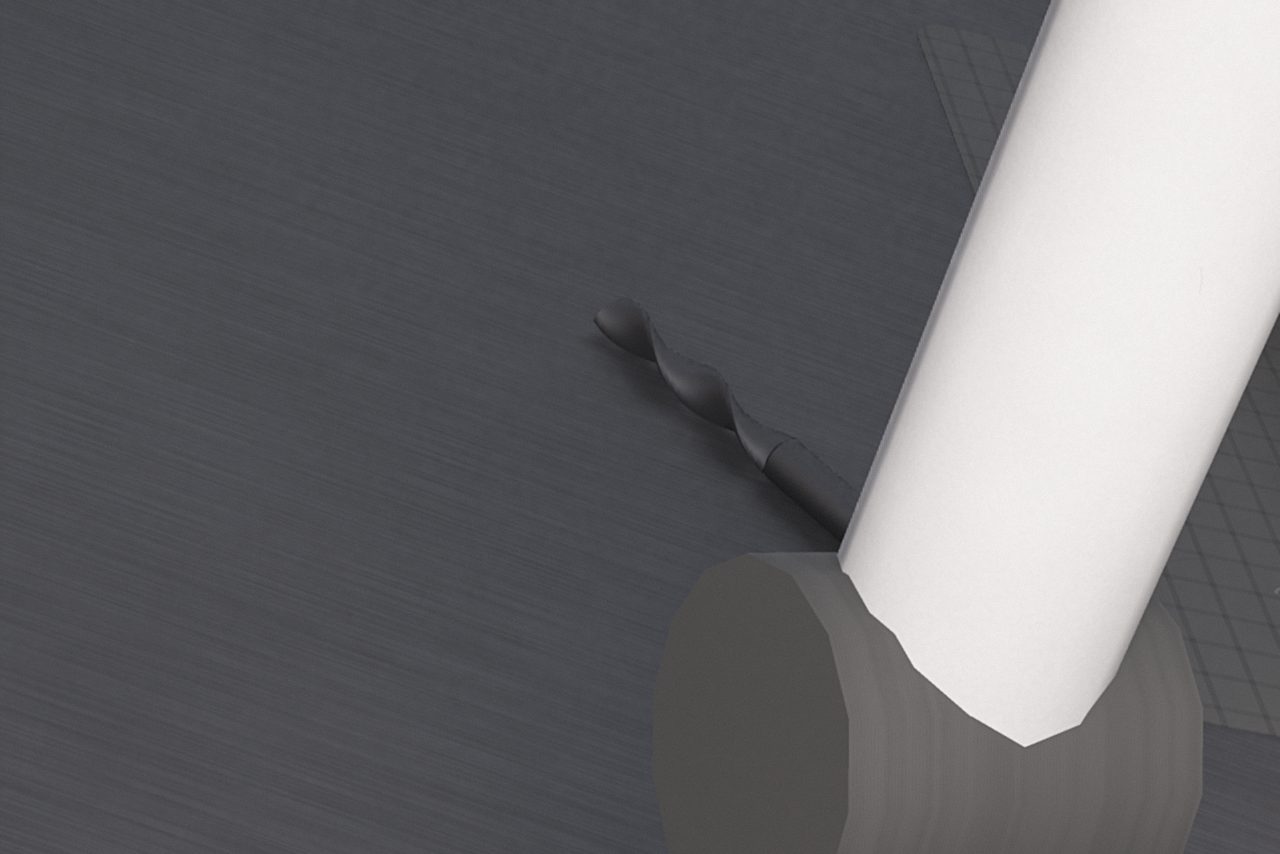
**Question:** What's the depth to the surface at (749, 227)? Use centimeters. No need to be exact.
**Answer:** 79

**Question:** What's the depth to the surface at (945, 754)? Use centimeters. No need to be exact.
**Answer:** 39

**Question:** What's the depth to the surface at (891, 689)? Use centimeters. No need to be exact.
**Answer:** 39

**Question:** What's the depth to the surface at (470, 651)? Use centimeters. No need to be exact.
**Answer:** 61

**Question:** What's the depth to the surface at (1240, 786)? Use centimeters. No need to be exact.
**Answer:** 65

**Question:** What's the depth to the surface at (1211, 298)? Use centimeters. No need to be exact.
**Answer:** 37

